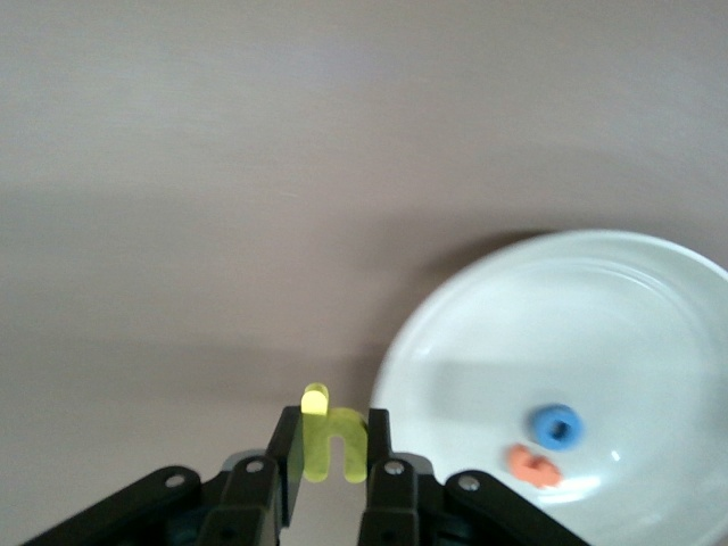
[request] Find the distance between the beige plate at column 637, row 308 and the camera. Reply in plain English.
[reply] The distance between the lens and the beige plate at column 637, row 308 is 218 millimetres.
[request] What depth would a depth sensor at the camera report for the spot at pixel column 688, row 271? Reply in plain English.
[reply] The depth of the spot at pixel column 688, row 271 is 200 millimetres.
[request] Quick one: depth of the spot at pixel column 220, row 127? Reply in plain English.
[reply] The spot at pixel column 220, row 127 sits 208 millimetres from the camera.
[request] Is the spot at pixel column 292, row 491 or the spot at pixel column 666, row 155 the nearer one? Reply in plain English.
[reply] The nearer to the camera, of the spot at pixel column 292, row 491 and the spot at pixel column 666, row 155, is the spot at pixel column 292, row 491.
[request] From the camera, how far is the spot at pixel column 577, row 30? Reply in plain English.
[reply] The spot at pixel column 577, row 30 is at a depth of 194 millimetres.
[request] Is the spot at pixel column 618, row 189 less than 300 millimetres from the camera? Answer yes or no.
[reply] Yes
[request] Please report the distance between the lens and the spot at pixel column 393, row 346. Reply in plain English.
[reply] The distance between the lens and the spot at pixel column 393, row 346 is 210 millimetres.
[request] Please estimate how far the spot at pixel column 577, row 30 lies from the beige plate at column 637, row 308. Reply in plain English.
[reply] In the real scene, the spot at pixel column 577, row 30 and the beige plate at column 637, row 308 are separated by 135 millimetres, point to point.
